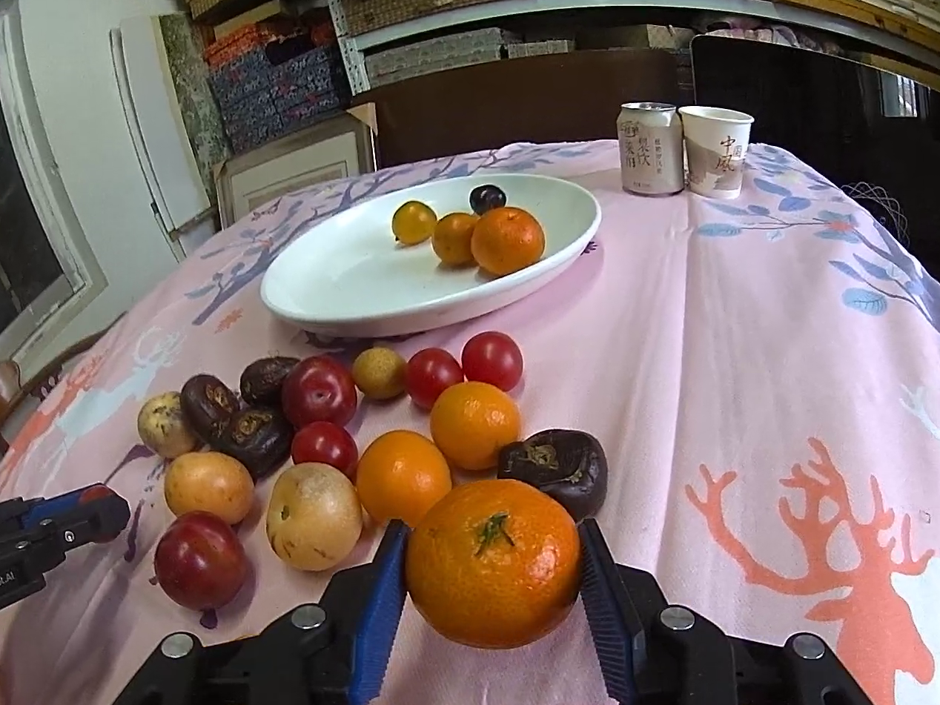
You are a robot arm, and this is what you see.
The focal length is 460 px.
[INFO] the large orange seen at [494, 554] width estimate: 0.041 m
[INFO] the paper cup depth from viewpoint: 0.314 m
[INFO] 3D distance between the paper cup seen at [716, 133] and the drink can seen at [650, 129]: 0.062 m
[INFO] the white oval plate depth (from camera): 0.339 m
